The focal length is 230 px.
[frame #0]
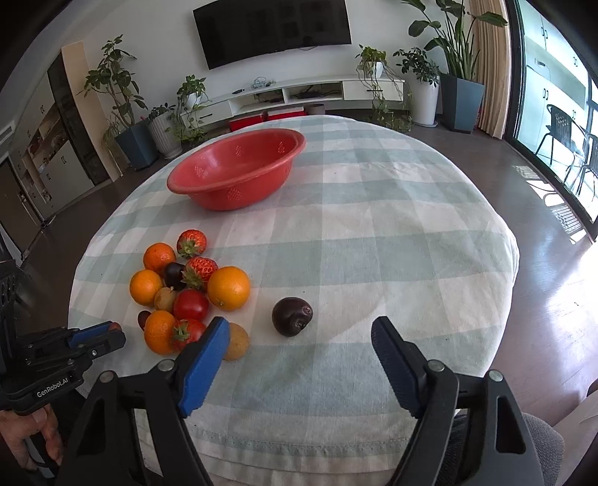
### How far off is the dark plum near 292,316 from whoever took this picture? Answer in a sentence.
In camera coordinates, the dark plum near 292,316 has a depth of 15.7 cm.

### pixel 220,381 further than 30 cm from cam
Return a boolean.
false

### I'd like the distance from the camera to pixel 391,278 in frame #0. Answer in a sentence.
Along the camera's viewing axis, pixel 391,278 in frame #0 is 18.4 cm out.

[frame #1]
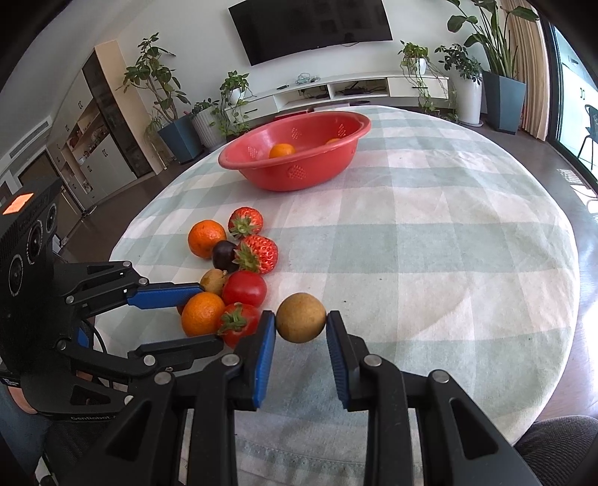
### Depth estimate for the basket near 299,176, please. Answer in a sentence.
The camera sees the basket near 299,176 at a depth of 22.5 cm.

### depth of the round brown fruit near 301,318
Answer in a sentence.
Looking through the camera, the round brown fruit near 301,318 is about 11.3 cm away.

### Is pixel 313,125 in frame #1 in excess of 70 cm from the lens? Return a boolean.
false

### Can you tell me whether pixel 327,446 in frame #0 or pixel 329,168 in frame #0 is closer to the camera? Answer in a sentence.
Of the two, pixel 327,446 in frame #0 and pixel 329,168 in frame #0, the one nearest the camera is pixel 327,446 in frame #0.

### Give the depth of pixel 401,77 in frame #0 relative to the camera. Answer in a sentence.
From the lens, pixel 401,77 in frame #0 is about 136.7 cm away.

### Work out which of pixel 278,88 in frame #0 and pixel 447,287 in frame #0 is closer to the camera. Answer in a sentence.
Comparing how far pixel 278,88 in frame #0 and pixel 447,287 in frame #0 are from the camera, the nearer is pixel 447,287 in frame #0.

